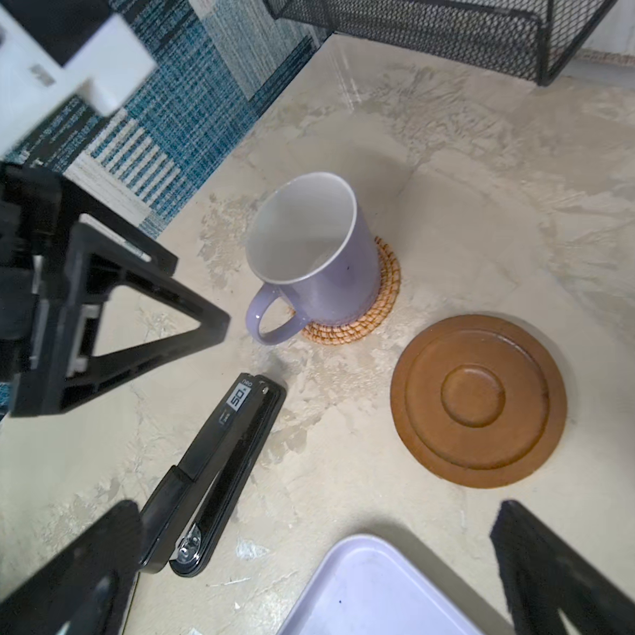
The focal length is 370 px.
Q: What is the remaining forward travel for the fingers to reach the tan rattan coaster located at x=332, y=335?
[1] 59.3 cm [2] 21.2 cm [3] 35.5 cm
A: 2
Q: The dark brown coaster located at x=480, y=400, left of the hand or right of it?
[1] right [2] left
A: 1
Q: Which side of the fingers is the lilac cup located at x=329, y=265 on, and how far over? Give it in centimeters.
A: right: 1.0 cm
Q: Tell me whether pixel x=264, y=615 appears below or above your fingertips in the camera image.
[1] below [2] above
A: 1
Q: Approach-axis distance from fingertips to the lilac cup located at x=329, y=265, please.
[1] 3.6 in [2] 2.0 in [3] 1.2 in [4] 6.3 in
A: 4
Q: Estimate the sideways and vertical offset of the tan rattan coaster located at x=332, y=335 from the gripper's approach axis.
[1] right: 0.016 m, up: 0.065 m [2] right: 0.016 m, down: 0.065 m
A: 2
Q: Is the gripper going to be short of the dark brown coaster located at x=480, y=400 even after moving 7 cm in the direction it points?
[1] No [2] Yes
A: 2
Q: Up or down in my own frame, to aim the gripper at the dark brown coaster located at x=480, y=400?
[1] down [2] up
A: 1
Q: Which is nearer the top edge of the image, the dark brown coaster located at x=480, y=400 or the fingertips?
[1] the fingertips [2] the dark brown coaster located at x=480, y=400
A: 2
